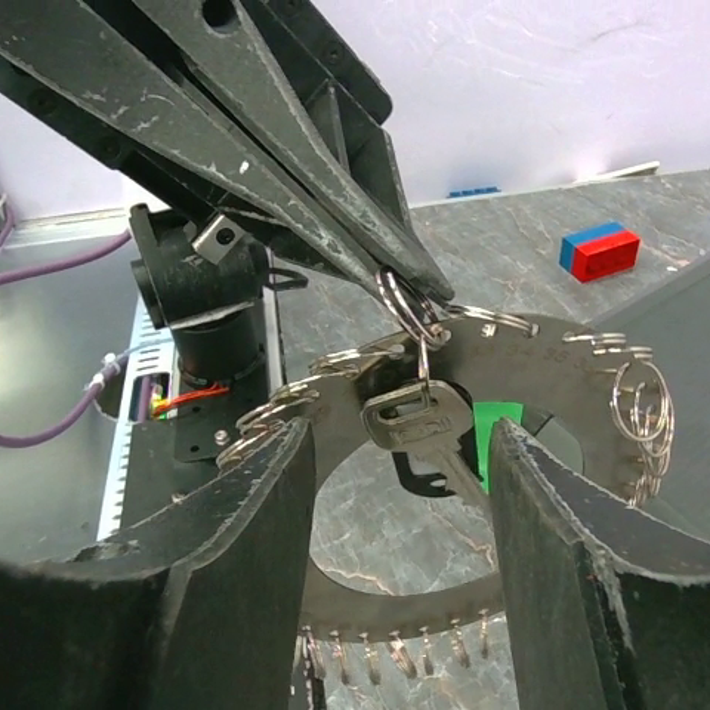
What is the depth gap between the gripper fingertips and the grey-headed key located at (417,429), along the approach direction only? 0.006m.
